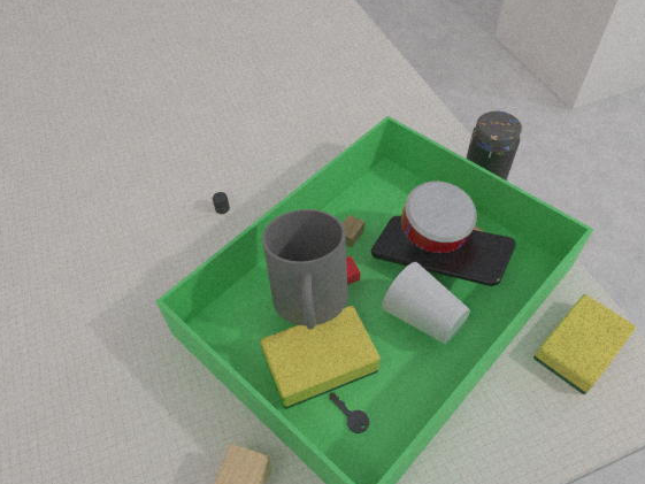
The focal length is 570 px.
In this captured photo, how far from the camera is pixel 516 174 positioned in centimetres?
189.4

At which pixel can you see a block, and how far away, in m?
(352, 230), 0.730 m

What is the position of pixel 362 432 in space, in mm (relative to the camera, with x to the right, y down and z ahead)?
(42, 199, 592)

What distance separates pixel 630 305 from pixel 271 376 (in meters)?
1.319

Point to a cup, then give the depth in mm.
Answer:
(425,304), 617 mm

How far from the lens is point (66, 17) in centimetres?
109.2

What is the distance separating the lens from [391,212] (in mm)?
772

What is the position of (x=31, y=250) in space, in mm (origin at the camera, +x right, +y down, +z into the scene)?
(-391, 11, 750)

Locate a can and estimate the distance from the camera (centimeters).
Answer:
(438, 216), 66.4 centimeters

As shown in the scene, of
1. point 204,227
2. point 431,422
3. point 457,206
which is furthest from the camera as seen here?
point 204,227

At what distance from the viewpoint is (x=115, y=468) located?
577 mm

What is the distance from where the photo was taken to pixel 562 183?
1.865m

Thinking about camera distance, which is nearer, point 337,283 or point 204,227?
point 337,283

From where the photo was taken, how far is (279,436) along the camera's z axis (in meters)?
0.581

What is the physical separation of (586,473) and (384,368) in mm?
222

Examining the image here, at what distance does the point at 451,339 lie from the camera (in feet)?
2.148

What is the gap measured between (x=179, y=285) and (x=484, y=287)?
363mm

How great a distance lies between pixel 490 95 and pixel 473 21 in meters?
0.495

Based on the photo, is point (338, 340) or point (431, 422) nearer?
point (431, 422)

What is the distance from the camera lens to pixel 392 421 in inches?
23.57
